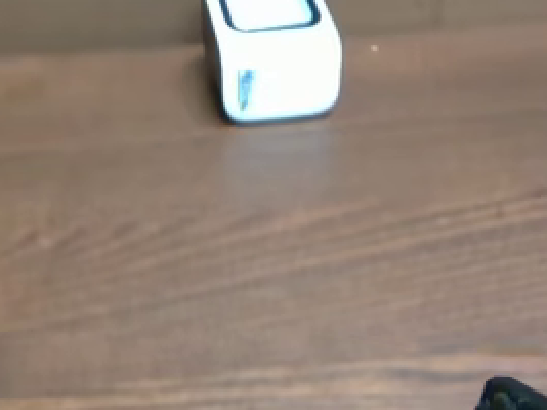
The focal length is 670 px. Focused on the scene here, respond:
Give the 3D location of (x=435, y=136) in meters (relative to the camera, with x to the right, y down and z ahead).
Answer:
(0.113, -0.050, 0.507)

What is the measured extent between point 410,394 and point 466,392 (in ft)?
0.084

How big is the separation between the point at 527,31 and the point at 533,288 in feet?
1.156

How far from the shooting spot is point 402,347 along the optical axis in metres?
0.350

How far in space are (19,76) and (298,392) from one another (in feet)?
1.268

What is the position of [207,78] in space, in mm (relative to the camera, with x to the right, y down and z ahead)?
(-57, -108, 565)

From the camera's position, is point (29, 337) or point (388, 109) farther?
point (388, 109)

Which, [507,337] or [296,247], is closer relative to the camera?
[507,337]

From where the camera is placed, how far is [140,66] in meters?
0.578

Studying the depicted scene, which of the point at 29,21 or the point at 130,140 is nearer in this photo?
the point at 130,140

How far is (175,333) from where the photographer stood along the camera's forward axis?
34.3 centimetres

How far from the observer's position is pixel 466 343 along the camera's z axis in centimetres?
35.4

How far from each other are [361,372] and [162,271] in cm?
12.0

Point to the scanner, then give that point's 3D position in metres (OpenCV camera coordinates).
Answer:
[271, 37], at (-0.003, -0.121, 0.485)

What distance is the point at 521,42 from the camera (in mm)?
642

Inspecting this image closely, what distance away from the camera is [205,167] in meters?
0.462

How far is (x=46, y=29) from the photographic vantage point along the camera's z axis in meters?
0.598

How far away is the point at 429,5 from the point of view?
654mm
